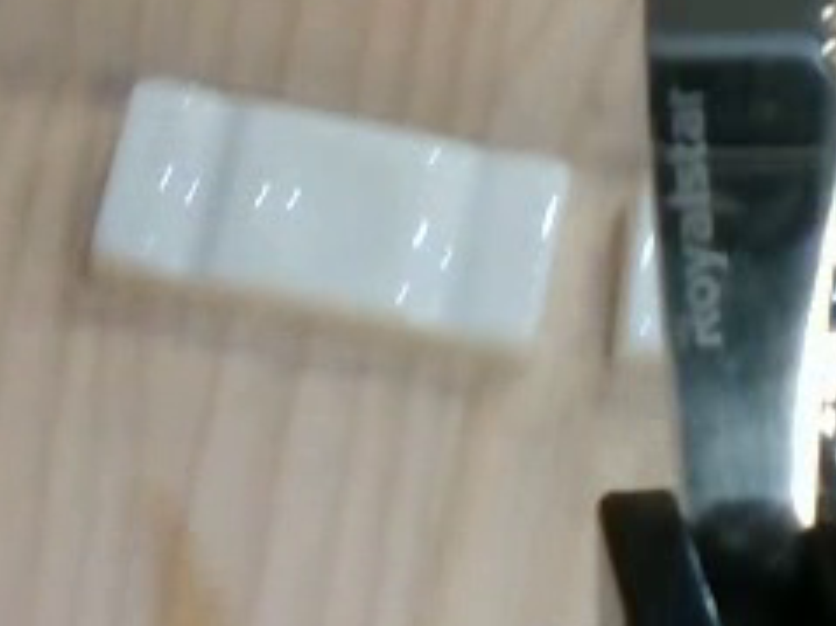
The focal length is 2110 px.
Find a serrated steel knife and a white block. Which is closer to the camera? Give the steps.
Serrated steel knife: at (743, 5), depth: about 16.4 cm
White block: at (267, 201), depth: about 48.1 cm
Comparison: 16.4 < 48.1
Closer: serrated steel knife
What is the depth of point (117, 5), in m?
0.518
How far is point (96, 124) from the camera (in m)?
0.506
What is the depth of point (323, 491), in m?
0.469
